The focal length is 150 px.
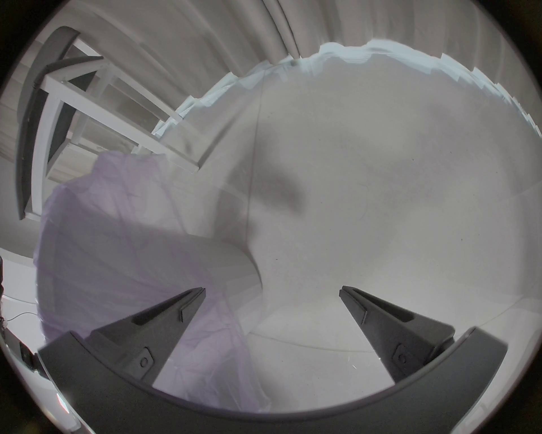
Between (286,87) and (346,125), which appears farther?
(286,87)

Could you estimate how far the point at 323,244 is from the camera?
20.1 centimetres

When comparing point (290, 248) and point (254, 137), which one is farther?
point (254, 137)

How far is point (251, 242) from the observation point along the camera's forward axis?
0.247m

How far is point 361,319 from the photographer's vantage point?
0.065m

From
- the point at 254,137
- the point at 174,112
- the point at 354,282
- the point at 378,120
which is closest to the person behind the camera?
the point at 354,282

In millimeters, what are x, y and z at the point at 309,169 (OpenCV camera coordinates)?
(66, -81, 233)

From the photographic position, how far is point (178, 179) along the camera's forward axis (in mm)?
383

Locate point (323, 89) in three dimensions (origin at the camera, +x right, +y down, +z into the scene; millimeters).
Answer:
(123, -293, 256)

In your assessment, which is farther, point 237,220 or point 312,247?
point 237,220

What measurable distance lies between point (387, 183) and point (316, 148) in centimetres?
13.0

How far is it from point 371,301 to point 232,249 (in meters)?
0.217

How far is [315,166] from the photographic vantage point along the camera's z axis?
0.229 meters

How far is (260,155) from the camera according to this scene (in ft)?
0.912

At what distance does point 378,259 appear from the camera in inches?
6.52

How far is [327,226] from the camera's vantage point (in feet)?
0.668

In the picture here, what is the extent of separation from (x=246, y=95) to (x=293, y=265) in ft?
1.553

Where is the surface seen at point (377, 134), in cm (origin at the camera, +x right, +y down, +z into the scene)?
(18.6, -14.3, 19.5)

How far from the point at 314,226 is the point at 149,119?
2.995 feet

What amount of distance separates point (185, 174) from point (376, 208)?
0.447 metres

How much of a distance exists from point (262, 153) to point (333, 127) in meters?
0.144

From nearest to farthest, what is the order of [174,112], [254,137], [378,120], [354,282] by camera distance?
[354,282] → [378,120] → [254,137] → [174,112]

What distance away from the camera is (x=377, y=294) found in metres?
0.156
